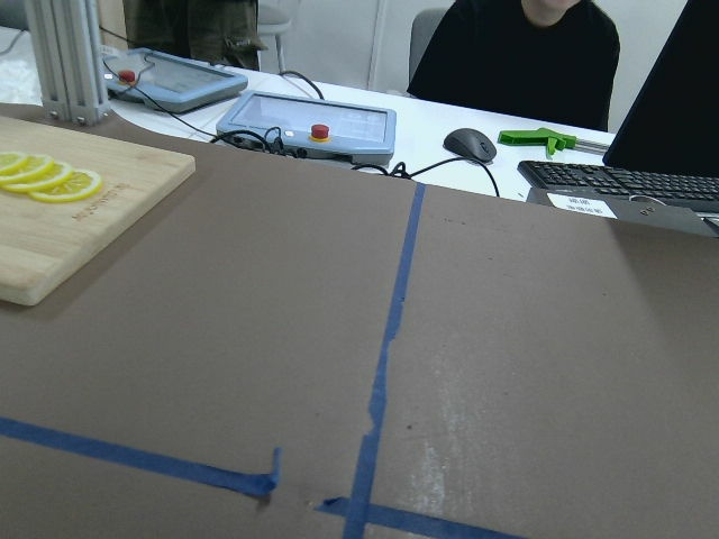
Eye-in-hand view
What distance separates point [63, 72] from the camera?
around 55.3 cm
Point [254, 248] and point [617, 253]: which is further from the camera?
point [617, 253]
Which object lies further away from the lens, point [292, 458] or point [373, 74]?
point [373, 74]
